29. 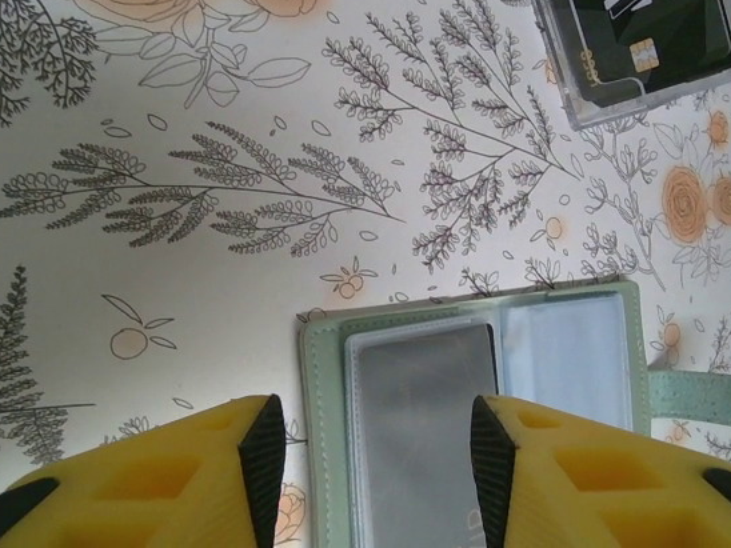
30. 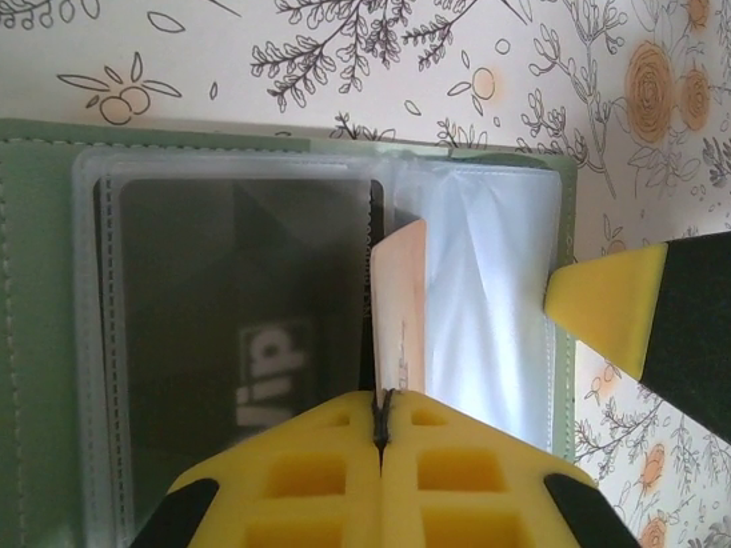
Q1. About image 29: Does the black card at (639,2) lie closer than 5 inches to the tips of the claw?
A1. No

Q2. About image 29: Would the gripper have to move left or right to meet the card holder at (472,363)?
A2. Right

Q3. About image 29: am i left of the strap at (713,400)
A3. Yes

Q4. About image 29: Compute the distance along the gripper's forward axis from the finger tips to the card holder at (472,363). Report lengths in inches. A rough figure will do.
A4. 3 inches

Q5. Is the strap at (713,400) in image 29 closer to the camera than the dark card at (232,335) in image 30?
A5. No

